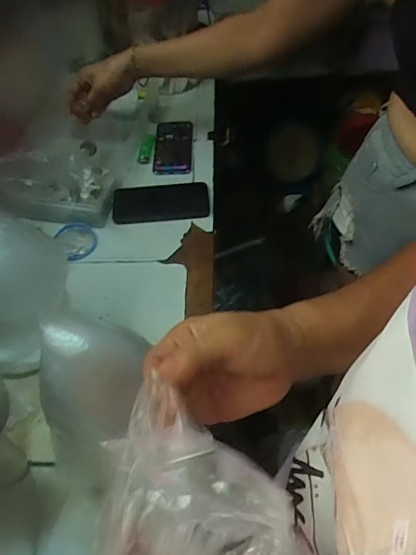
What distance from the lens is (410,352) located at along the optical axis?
8.69 inches

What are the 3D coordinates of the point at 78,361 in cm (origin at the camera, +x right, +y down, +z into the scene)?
(-9.5, 6.2, 31.5)

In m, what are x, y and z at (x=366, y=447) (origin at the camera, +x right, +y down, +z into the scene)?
(0.080, 0.086, 0.216)

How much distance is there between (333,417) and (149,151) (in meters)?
0.703

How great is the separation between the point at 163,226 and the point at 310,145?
0.812 metres

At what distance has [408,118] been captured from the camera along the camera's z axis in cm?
58.9

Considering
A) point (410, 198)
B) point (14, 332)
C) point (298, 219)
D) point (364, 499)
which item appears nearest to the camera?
point (364, 499)

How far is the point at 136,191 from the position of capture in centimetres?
78.3

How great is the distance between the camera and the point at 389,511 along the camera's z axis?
7.83 inches

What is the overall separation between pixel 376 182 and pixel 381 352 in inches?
20.13

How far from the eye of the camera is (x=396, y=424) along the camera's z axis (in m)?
0.211

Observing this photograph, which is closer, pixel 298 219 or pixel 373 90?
pixel 373 90

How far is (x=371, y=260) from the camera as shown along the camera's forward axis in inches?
29.75

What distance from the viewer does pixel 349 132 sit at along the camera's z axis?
1.309 meters

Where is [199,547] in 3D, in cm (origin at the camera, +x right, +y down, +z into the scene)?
(-0.5, 13.9, 22.1)

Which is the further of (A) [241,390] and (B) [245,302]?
(B) [245,302]

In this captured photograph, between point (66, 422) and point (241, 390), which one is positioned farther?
point (66, 422)

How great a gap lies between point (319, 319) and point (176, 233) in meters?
0.441

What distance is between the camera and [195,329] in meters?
0.303

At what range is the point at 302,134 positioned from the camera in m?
1.330

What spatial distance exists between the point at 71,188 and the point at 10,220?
294 mm

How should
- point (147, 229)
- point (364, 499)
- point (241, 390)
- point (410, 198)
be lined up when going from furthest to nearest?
point (147, 229), point (410, 198), point (241, 390), point (364, 499)

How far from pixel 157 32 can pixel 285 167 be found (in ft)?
1.967
